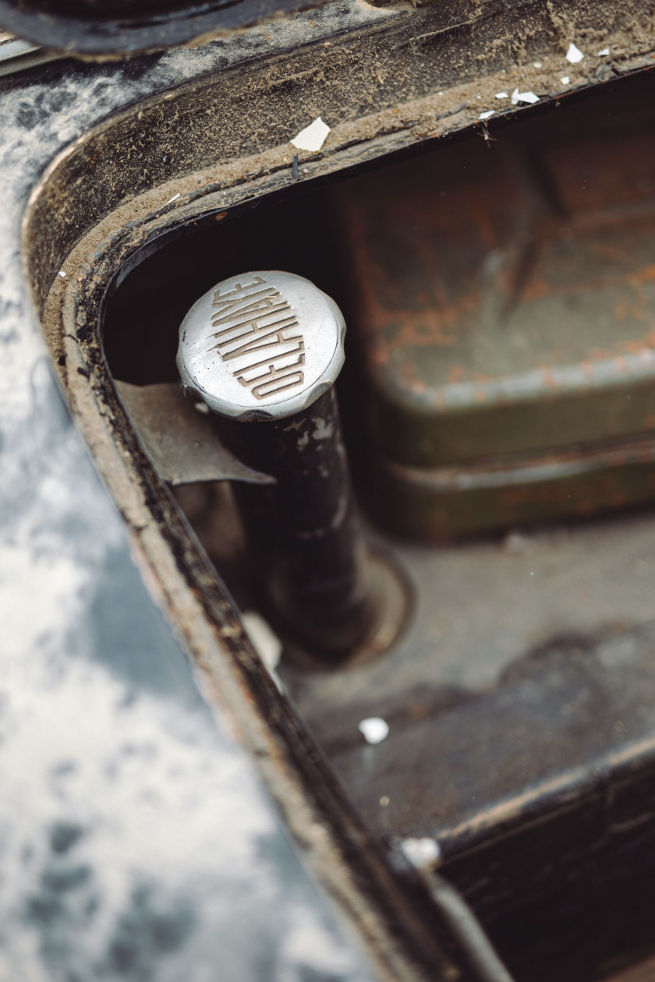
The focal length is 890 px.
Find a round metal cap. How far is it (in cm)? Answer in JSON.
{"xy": [260, 344], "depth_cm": 36.1}
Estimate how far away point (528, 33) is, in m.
0.391
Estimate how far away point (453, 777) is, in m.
0.464
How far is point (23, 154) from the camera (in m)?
0.349
